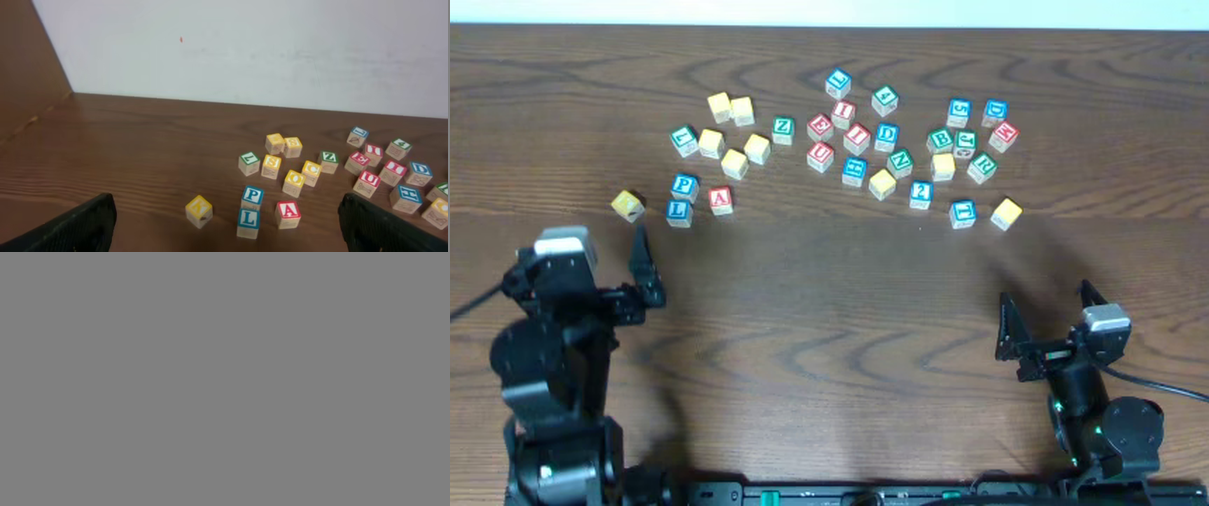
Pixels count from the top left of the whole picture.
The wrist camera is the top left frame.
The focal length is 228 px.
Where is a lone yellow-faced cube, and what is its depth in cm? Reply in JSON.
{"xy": [199, 209], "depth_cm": 34.0}
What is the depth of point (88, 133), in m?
0.52
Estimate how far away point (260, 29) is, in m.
0.51
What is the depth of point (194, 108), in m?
0.61
